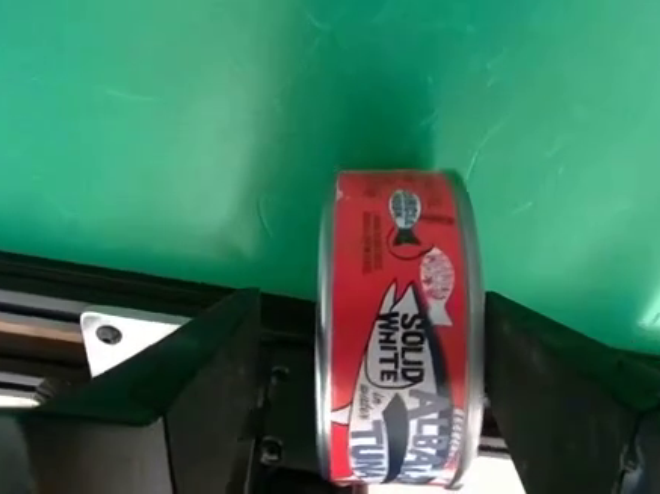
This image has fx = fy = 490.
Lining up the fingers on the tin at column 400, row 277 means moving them 0.4 centimetres to the right and 1.6 centimetres up.
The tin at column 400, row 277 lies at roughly 9.0 centimetres from the camera.
